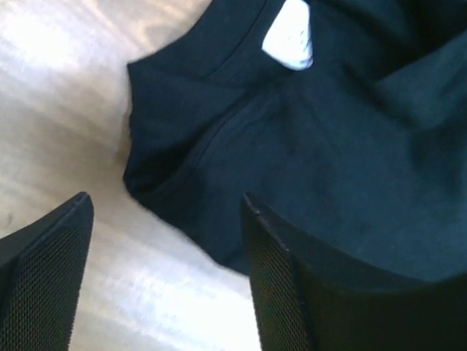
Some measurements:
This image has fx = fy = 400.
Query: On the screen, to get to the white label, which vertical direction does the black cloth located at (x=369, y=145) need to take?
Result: up
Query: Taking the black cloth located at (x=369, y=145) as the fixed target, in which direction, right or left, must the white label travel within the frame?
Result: right
